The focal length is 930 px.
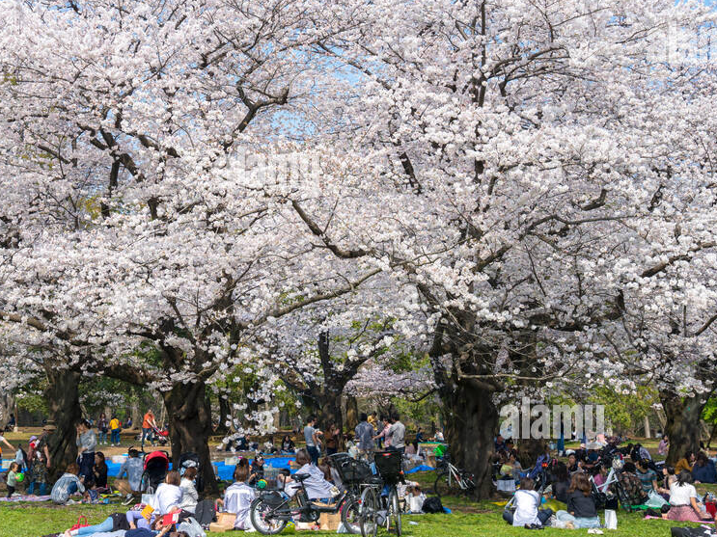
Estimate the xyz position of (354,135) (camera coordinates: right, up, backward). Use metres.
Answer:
(-0.08, 2.73, -18.96)

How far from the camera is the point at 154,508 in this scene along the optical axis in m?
12.8

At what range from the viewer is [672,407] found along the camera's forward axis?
2680 centimetres

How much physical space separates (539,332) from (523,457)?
8255mm

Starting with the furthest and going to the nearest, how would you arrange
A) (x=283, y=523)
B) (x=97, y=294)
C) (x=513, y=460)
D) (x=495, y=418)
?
(x=513, y=460) > (x=495, y=418) > (x=97, y=294) > (x=283, y=523)

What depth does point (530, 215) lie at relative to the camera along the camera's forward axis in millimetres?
16837

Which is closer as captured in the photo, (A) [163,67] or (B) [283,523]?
(B) [283,523]

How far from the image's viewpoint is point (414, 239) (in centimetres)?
1623

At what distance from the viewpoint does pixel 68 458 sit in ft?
65.8

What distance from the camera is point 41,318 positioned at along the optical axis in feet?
56.9

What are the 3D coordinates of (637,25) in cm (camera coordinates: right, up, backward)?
(502, 441, -1714)

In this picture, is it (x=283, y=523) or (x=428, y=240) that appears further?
(x=428, y=240)

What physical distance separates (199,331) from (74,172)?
580 cm

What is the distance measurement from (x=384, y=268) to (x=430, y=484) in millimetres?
9125

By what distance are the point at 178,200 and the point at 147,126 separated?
156 centimetres

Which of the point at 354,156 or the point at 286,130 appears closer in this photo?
the point at 354,156

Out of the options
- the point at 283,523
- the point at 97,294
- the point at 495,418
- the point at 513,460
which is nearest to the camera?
the point at 283,523

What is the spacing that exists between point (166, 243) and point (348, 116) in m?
5.46

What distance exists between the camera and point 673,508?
54.6 feet

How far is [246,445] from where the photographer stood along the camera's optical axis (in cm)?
3275

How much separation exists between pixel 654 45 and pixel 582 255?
160 inches

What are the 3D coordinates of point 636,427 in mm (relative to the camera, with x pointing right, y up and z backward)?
(16437, -9422, -57841)

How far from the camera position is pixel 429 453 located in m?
30.9
